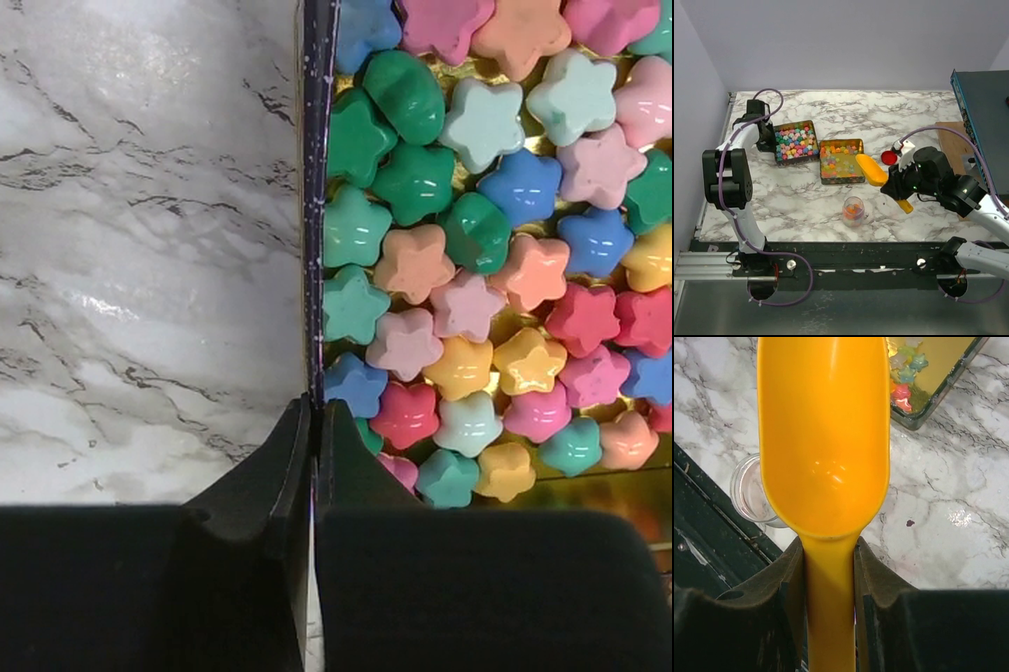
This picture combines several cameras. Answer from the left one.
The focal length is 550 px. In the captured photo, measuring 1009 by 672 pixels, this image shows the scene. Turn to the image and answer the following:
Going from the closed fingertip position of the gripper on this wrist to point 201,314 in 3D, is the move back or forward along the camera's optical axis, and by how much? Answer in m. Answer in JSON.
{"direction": "forward", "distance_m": 0.024}

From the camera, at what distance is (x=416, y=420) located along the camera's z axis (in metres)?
0.177

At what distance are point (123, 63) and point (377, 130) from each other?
68 millimetres

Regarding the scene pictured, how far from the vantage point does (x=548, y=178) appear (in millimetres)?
150

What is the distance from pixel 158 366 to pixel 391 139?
101 mm

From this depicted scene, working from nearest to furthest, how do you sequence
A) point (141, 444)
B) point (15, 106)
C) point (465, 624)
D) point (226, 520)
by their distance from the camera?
point (465, 624), point (226, 520), point (15, 106), point (141, 444)

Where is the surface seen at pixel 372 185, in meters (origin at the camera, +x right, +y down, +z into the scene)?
(0.010, -0.041, 0.150)

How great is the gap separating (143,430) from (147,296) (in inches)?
1.93

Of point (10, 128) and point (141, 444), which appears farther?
point (141, 444)

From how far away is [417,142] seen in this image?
0.142 m

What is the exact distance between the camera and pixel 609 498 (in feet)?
0.665

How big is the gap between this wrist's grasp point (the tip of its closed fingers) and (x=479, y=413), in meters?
0.062

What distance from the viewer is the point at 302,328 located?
0.589ft

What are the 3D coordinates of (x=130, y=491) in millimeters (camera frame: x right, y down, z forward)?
(-74, 56, 197)

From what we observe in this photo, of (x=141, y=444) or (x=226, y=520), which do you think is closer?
(x=226, y=520)

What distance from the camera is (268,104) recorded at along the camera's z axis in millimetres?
151

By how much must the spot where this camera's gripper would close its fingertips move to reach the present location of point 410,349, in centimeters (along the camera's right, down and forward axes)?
(2.7, -1.7, 1.8)

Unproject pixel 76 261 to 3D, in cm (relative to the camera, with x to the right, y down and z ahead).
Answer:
(-7.6, -2.2, 16.2)

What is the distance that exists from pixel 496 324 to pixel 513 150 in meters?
0.057

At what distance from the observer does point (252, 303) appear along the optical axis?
0.570ft

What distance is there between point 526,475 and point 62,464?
0.163 meters

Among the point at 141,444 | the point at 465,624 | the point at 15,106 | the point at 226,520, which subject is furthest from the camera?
the point at 141,444

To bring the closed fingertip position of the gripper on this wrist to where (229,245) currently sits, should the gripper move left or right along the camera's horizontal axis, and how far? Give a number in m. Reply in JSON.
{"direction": "left", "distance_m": 0.028}

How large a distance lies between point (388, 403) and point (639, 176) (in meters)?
0.100

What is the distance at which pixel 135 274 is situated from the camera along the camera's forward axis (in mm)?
165

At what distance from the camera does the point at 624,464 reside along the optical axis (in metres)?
0.199
